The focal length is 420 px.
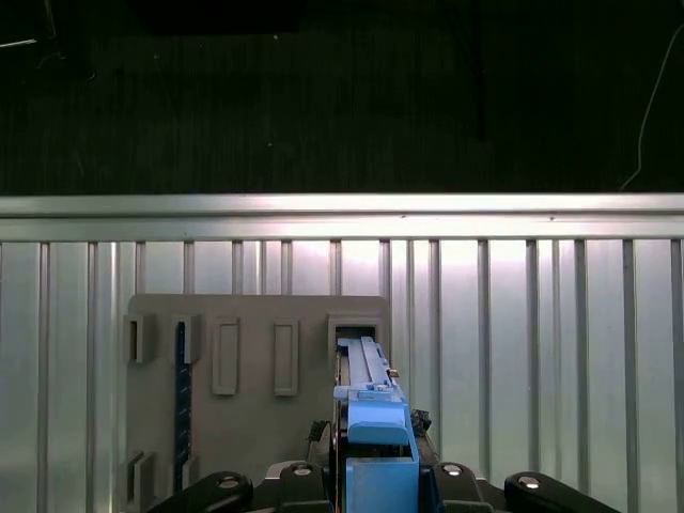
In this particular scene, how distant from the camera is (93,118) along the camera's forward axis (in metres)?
1.162

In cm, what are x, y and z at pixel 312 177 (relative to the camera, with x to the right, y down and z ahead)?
(-8.1, -22.7, 115.2)

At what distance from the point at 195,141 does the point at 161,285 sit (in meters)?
0.927

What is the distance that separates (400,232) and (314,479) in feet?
0.832

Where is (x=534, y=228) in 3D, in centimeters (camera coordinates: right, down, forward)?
(15.6, -2.7, 34.2)

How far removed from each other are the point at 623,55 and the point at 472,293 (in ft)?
4.075

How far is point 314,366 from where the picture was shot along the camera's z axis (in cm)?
32.8

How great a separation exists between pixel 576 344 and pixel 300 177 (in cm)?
91.6

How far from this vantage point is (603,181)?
1.161 metres

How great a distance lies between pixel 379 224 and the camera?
0.342m

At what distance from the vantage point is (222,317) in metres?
0.324

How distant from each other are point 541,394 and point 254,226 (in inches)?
10.55

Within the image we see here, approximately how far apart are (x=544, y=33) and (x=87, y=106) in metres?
1.293

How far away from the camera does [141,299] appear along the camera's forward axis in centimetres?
33.1

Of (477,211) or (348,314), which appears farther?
(477,211)

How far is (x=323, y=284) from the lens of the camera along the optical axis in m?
0.339

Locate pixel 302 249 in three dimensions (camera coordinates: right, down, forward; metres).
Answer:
(-0.032, -0.009, 0.341)

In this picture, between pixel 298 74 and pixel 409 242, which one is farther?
pixel 298 74

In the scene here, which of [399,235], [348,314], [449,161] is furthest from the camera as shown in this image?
[449,161]

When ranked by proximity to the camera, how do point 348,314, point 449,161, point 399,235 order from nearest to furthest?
point 348,314 → point 399,235 → point 449,161

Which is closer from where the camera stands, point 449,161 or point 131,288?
point 131,288

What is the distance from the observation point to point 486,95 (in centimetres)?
116.1

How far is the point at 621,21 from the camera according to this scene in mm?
1182
